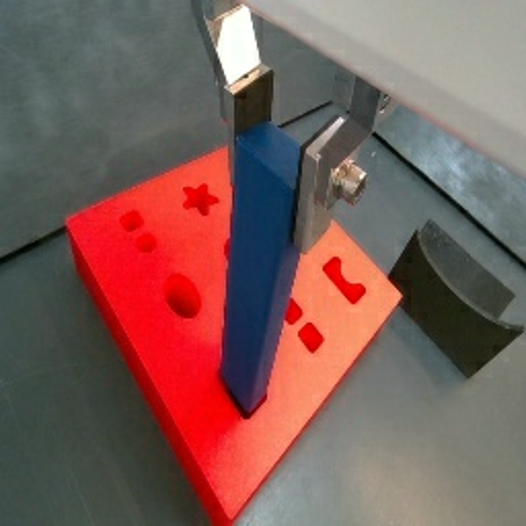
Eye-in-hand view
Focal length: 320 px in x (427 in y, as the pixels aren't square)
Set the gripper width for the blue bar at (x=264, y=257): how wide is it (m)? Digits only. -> 0.035
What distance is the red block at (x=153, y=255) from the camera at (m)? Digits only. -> 0.282
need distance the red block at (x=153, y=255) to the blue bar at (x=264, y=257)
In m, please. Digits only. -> 0.165
